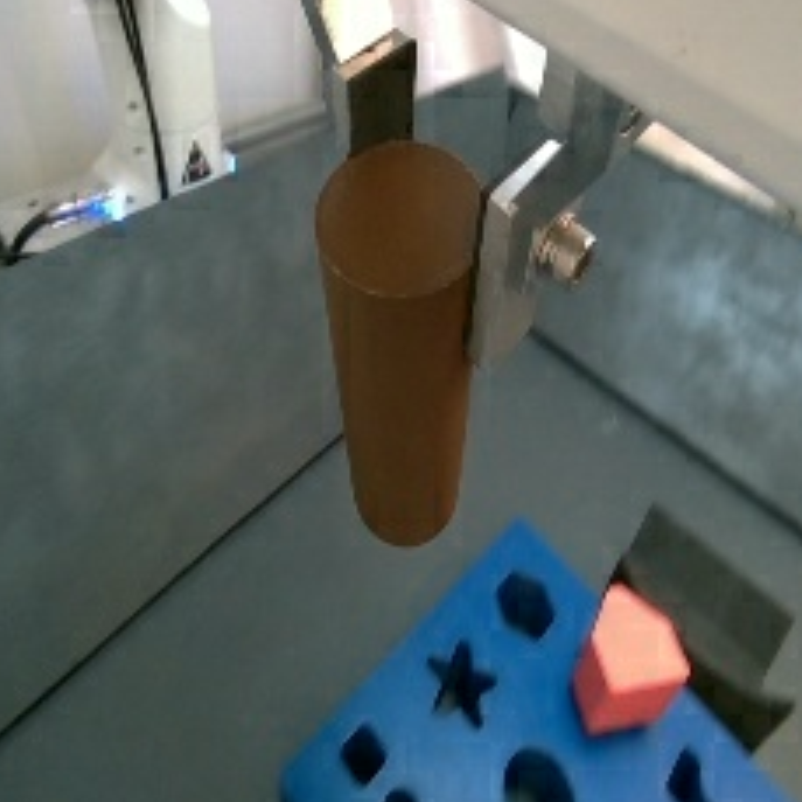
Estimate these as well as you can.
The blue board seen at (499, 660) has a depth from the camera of 0.37 meters.
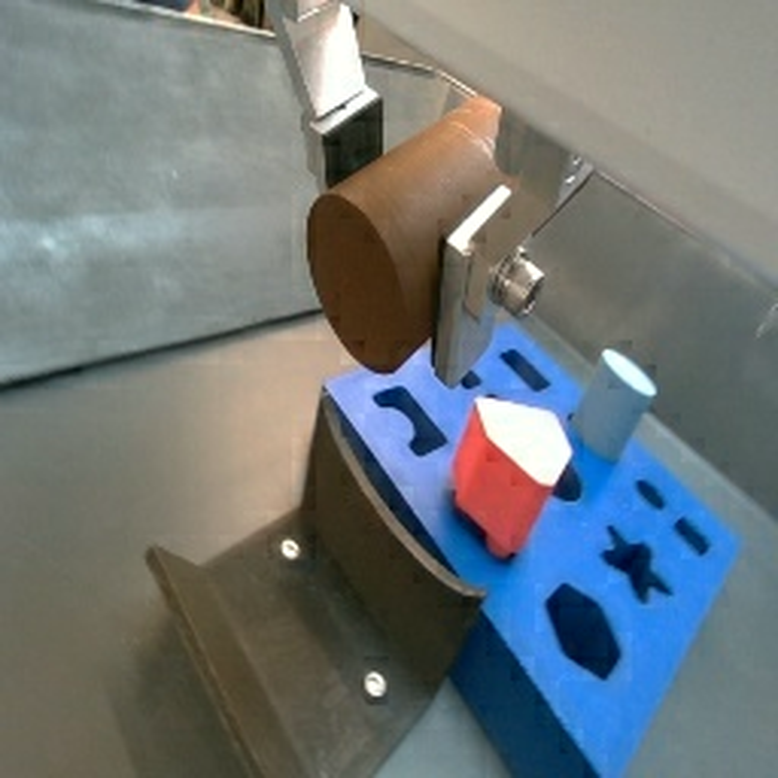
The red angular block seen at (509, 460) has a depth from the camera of 0.24 meters.
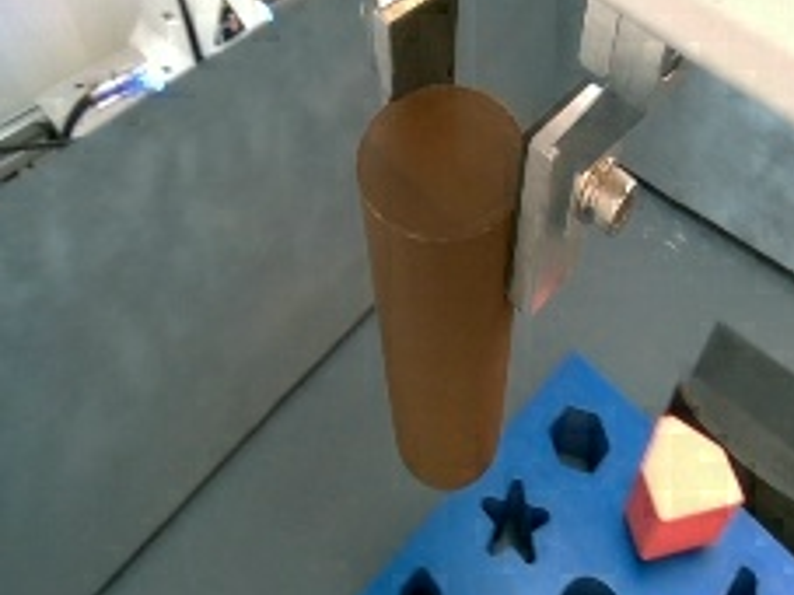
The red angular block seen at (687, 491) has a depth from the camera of 0.32 meters.
